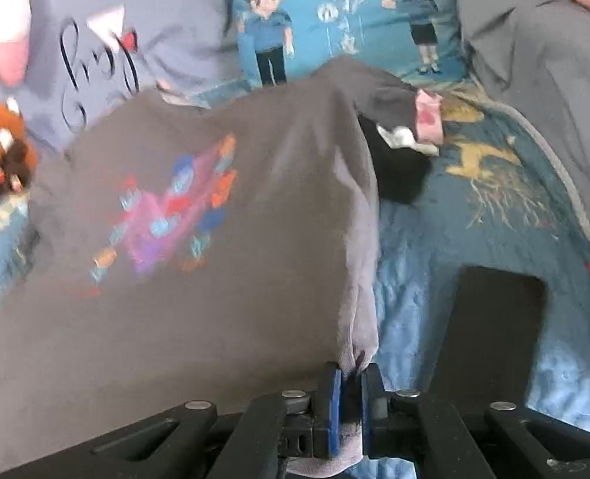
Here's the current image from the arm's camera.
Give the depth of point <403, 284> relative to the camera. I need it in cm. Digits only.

36.5

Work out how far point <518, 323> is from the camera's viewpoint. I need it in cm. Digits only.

29.7

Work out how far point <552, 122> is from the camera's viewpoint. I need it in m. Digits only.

0.425

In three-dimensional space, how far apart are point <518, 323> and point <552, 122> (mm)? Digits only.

269

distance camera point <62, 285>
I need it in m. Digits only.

0.501

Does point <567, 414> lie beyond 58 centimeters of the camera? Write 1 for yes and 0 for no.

0

